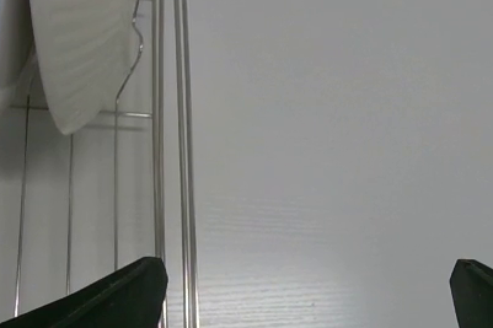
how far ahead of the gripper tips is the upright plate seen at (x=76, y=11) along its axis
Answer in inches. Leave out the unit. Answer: 5.5
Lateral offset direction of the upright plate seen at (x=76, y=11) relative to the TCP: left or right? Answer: left
